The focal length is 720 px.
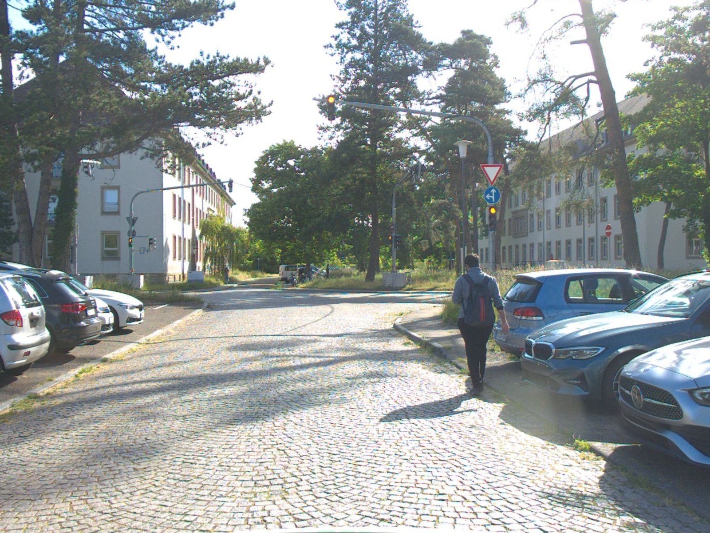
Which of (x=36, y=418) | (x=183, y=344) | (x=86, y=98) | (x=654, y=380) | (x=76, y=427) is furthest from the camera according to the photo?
(x=86, y=98)

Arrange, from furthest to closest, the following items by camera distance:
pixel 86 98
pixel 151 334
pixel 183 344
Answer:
pixel 86 98
pixel 151 334
pixel 183 344

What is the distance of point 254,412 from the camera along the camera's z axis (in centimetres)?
764

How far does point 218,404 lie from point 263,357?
14.3 feet

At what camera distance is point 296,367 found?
11.1m

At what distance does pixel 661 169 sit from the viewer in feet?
117

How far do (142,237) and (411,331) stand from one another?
146 ft

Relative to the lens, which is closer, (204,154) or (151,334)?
(151,334)

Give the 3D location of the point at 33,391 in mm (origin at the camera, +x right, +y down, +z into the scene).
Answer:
(-4122, 1527, 9081)

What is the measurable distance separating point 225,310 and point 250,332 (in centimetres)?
985

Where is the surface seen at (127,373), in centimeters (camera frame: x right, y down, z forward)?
(-340, 152, 1063)

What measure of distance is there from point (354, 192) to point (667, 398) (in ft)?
152

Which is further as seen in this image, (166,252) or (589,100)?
(166,252)

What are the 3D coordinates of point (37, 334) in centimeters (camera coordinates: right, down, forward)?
(-439, 90, 978)

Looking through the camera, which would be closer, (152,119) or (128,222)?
(152,119)

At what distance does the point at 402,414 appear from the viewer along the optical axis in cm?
769

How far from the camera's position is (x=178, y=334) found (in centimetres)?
1734

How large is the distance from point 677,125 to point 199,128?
2491cm

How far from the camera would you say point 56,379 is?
1034 centimetres

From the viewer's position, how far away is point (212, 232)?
249 feet

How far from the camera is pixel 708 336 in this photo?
6545 millimetres

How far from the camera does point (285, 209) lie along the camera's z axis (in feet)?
237

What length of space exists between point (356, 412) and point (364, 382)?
2039mm
